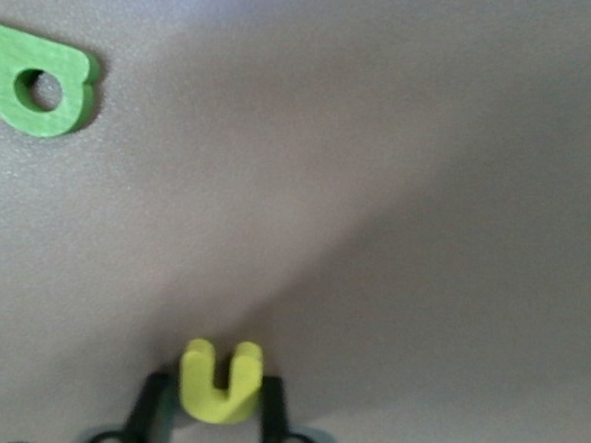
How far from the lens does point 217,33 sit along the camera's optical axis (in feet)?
0.421

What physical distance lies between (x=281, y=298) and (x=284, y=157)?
0.136ft

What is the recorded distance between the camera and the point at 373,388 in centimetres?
15.9

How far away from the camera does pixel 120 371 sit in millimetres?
151

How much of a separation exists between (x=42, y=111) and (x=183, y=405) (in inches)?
3.60

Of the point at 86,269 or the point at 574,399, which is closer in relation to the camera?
the point at 86,269

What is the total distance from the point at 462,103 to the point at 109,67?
9.3 centimetres

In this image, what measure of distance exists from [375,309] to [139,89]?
0.299 ft

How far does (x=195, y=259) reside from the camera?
0.471ft

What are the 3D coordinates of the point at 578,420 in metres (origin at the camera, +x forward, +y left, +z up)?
(0.167, -0.089, -0.063)

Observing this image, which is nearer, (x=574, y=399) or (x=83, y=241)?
(x=83, y=241)

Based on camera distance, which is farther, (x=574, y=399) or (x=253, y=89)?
(x=574, y=399)

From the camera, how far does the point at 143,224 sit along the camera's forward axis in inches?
5.50

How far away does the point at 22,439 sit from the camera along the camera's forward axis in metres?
0.155

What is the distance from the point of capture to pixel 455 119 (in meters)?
0.139

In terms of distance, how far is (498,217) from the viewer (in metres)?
0.147

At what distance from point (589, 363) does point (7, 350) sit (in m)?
0.178

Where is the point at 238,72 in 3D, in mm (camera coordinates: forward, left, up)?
(131, 15, 39)

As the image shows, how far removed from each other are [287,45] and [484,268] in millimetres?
84

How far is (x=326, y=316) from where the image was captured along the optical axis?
5.95 inches

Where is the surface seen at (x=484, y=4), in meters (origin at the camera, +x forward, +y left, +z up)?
(0.131, -0.047, 0.055)
